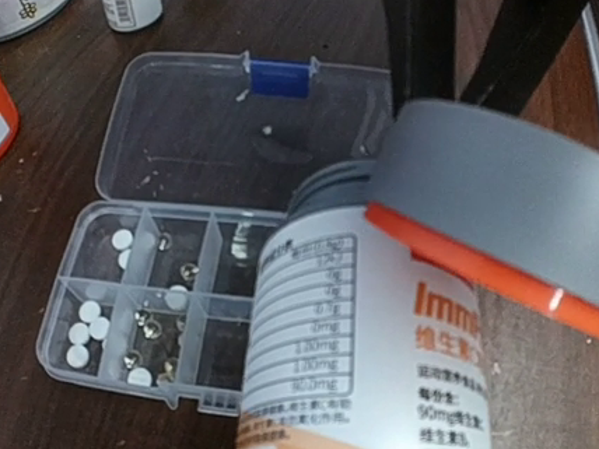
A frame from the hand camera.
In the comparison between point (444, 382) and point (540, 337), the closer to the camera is point (444, 382).
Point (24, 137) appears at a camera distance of 21.1 cm.
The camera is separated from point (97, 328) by 15.4 cm.
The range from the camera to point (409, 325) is 7.7 cm.
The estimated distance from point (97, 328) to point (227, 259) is 5.3 cm.
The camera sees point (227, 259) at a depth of 16.9 cm.
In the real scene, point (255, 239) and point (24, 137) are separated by 14.0 cm, point to point.
